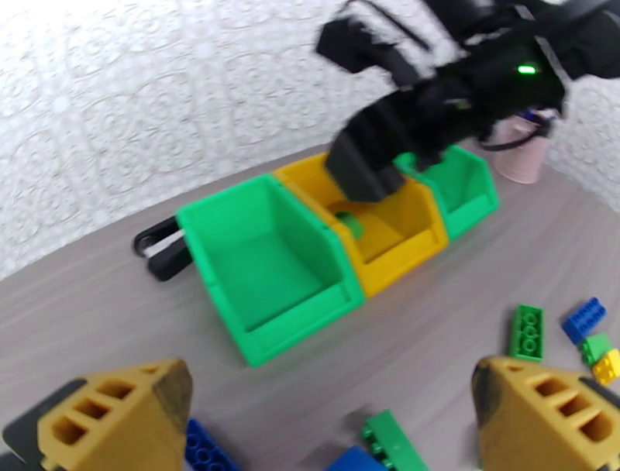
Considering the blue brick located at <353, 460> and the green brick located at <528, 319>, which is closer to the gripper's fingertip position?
blue brick
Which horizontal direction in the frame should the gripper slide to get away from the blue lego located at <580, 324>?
left
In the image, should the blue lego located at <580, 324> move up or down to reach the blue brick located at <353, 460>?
down
